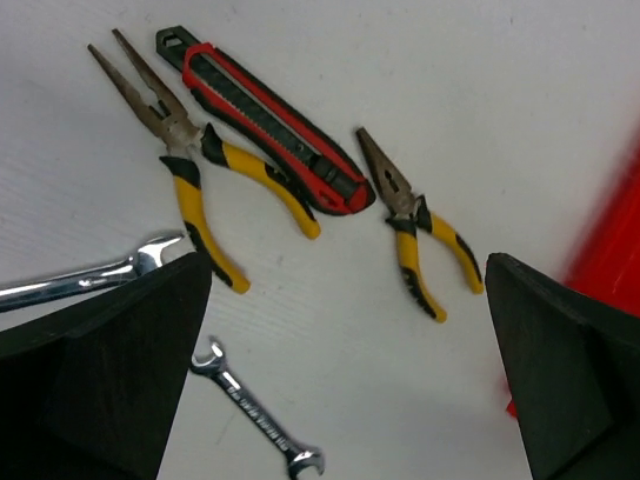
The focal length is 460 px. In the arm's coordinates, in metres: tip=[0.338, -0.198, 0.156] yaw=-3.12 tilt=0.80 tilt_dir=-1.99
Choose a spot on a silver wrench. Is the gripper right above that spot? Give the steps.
Silver wrench: at (302, 455)
Spot straight below the gripper: (256, 198)
Gap right in the image ≈ 0.025 m
Gap up in the image ≈ -0.196 m
Image right, in the arm's axes = (cos(yaw), sin(yaw)) = (cos(-3.12), sin(-3.12)) = (-1.000, -0.022)
Image up, in the arm's axes = (-sin(yaw), cos(yaw)) = (0.022, -1.000)
Move = gap right * image right + gap up * image up = 0.025 * (-1.000, -0.022) + (-0.196) * (0.022, -1.000) = (-0.029, 0.195) m
Target = tip + move = (0.338, -0.198) + (-0.029, 0.195) = (0.309, -0.003) m
Distance to move = sqrt((-0.029)^2 + 0.195^2) = 0.197 m
Lined up (within 0.02 m)? 0.197 >= 0.02, so no
